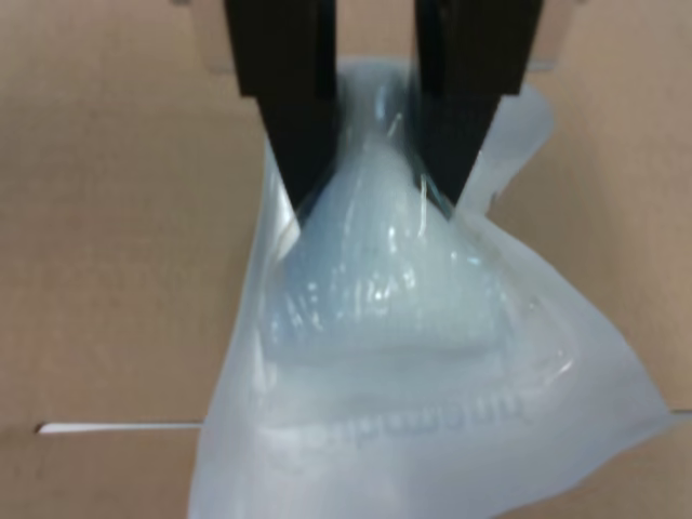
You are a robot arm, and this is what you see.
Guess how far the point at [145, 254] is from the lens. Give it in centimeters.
About 14.1 centimeters from the camera.

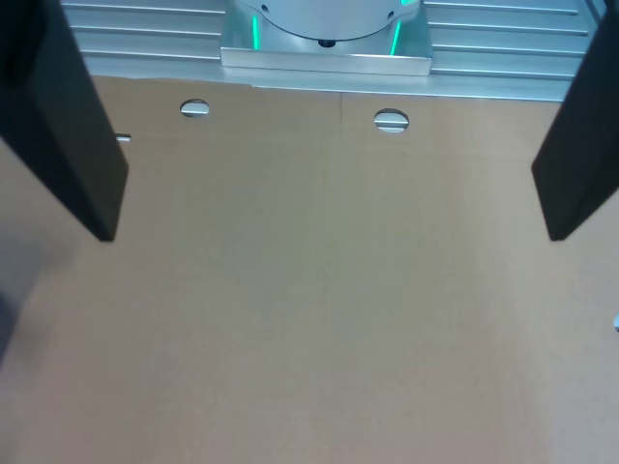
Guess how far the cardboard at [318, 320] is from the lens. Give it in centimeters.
About 39.2 centimeters from the camera.

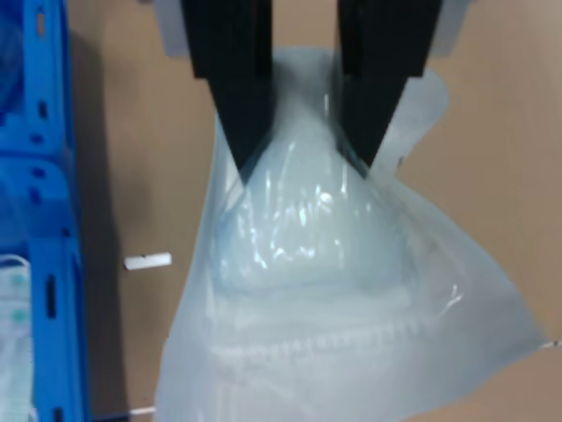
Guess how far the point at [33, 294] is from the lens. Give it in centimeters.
About 25.4 centimeters from the camera.

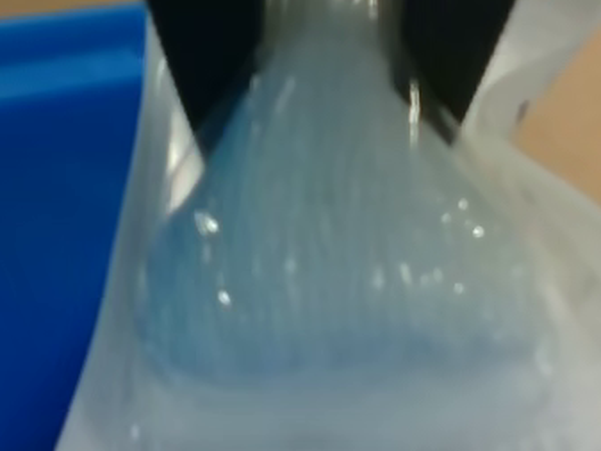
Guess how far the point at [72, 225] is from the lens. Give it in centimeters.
About 20.1 centimeters from the camera.

